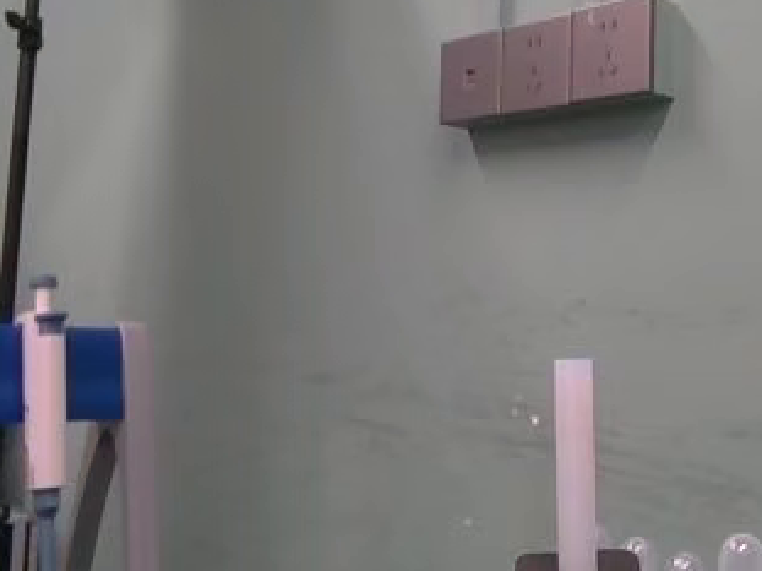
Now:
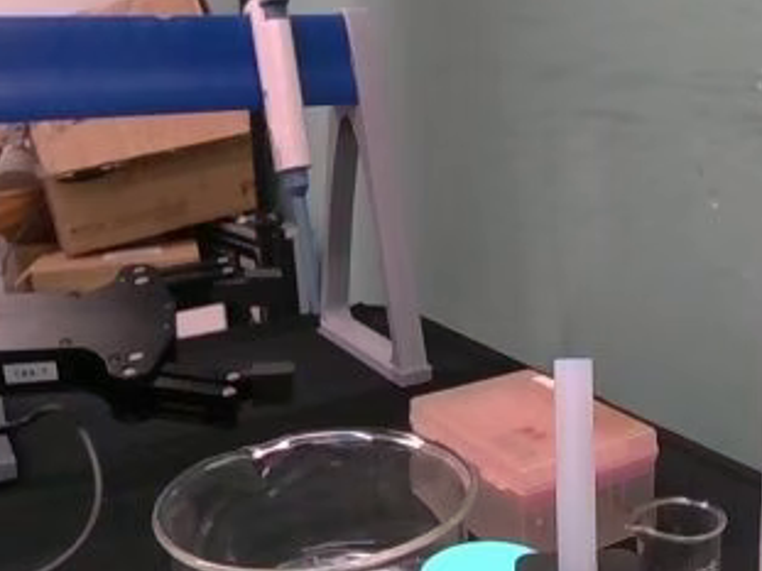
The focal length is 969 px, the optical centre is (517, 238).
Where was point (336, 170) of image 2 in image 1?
[89, 483]
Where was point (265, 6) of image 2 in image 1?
[41, 321]
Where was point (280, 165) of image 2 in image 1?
[31, 483]
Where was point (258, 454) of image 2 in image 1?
out of view
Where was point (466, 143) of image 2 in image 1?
[224, 439]
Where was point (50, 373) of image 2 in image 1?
out of view
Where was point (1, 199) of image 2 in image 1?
out of view
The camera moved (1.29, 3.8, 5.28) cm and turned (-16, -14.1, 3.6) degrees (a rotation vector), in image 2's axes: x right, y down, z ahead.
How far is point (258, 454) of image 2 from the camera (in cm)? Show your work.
Same point in image 1: out of view, so can't triangulate
Depth: about 32.0 cm
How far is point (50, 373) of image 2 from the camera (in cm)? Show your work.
Same point in image 1: out of view, so can't triangulate
Depth: about 41.3 cm
